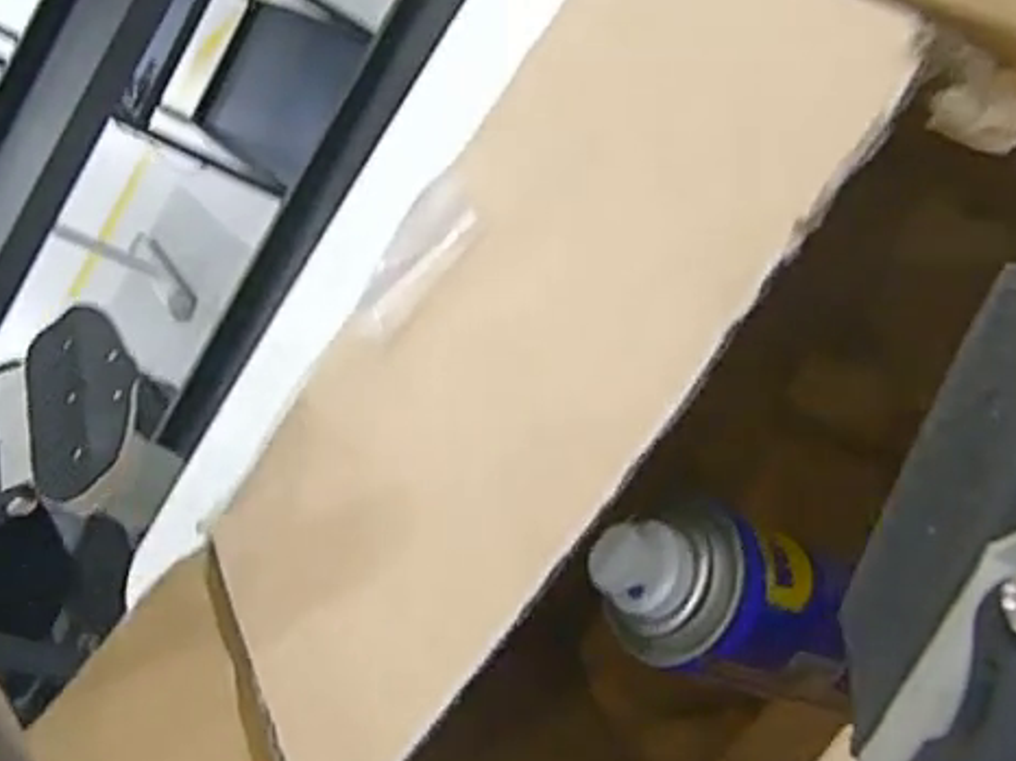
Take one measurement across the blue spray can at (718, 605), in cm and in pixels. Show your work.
Actual span ≈ 3.9 cm
Edges: (704, 678), (737, 516)
Span in pixels = √((737 − 704)² + (678 − 516)²) = 165 px
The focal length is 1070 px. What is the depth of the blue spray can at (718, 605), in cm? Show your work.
Distance = focal length × actual span ÷ span in pixels = 1070 × 3.9 ÷ 165 = 25.3 cm
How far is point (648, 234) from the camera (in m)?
0.230
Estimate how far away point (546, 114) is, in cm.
27.9
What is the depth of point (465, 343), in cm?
26.6
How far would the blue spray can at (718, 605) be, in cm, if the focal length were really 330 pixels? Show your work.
Distance = focal length × actual span ÷ span in pixels = 330 × 3.9 ÷ 165 = 7.8 cm
